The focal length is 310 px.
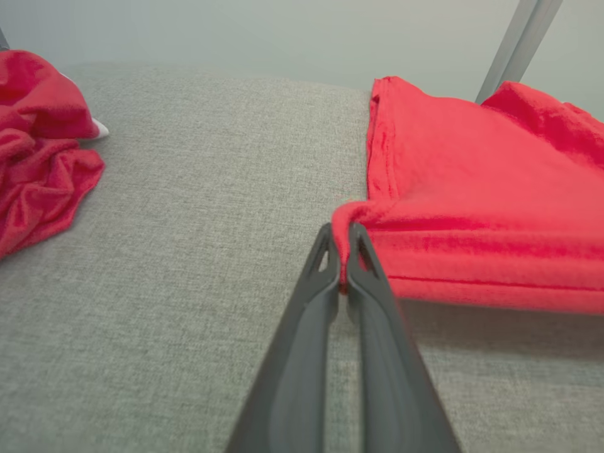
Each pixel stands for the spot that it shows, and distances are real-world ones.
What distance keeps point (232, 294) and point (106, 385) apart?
55 millimetres

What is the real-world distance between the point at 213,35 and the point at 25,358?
1.989ft

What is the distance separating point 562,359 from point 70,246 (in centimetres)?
23.2

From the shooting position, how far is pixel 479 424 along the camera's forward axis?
0.110m

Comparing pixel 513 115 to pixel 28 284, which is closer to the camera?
pixel 28 284

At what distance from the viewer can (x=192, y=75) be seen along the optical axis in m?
0.308

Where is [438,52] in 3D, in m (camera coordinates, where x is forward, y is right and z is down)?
(0.540, 0.255, -0.325)

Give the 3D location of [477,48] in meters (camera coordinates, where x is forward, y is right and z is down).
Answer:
(0.526, 0.323, -0.330)

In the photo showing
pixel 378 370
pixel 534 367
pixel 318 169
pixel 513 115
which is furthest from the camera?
pixel 513 115

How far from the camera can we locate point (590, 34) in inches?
18.92

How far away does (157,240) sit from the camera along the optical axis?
0.158m

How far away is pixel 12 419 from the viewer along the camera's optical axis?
0.108 m

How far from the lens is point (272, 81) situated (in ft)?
1.037

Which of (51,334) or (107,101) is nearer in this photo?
(51,334)

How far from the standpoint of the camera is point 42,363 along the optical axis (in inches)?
4.72

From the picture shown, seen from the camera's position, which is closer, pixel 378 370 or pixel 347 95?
pixel 378 370

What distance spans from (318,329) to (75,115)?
0.629 ft

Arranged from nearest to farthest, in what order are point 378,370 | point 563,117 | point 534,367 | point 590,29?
1. point 378,370
2. point 534,367
3. point 563,117
4. point 590,29

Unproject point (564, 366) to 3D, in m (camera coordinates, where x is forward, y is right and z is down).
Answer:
(0.123, 0.115, 0.062)

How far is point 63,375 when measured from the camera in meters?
0.118

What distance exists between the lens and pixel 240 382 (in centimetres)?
11.8

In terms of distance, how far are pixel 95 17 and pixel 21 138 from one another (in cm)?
61.1

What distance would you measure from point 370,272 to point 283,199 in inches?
4.21
